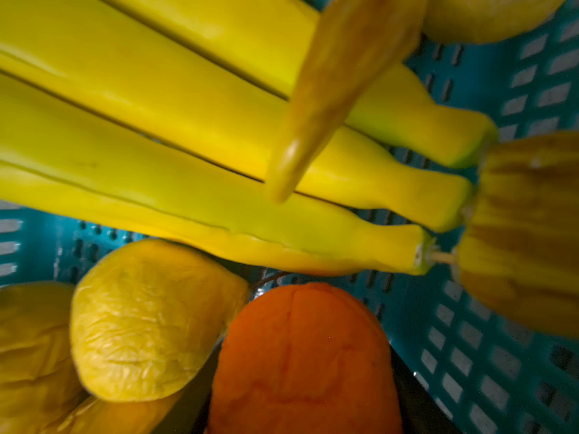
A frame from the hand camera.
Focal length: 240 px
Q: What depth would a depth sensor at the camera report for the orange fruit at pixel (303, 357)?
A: 6.6 cm.
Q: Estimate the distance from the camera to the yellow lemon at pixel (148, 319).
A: 8.3 cm.
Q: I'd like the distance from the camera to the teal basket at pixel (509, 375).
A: 7.5 cm.
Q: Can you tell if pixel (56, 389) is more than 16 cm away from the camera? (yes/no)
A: No.
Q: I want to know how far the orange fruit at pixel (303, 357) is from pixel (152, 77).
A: 8.2 cm.
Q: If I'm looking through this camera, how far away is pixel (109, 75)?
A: 6.7 cm.
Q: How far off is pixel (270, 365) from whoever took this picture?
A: 6.5 cm.
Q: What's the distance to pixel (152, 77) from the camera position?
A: 6.8 cm.
